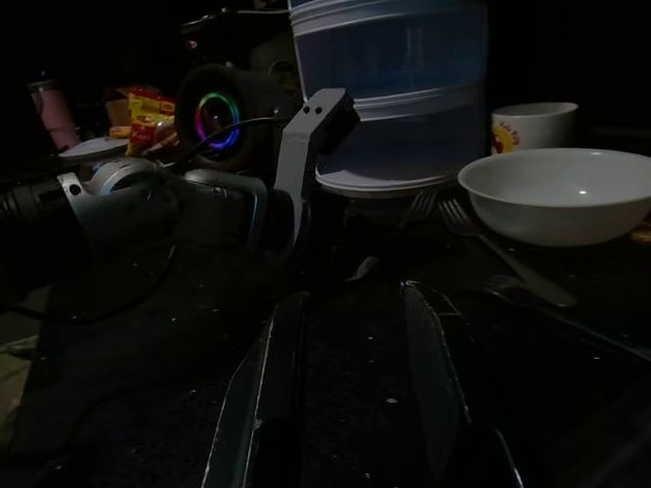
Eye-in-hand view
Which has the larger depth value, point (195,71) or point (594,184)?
point (195,71)
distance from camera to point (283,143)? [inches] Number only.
12.3
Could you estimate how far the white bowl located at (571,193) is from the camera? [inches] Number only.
15.1
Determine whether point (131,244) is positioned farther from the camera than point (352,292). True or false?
False.
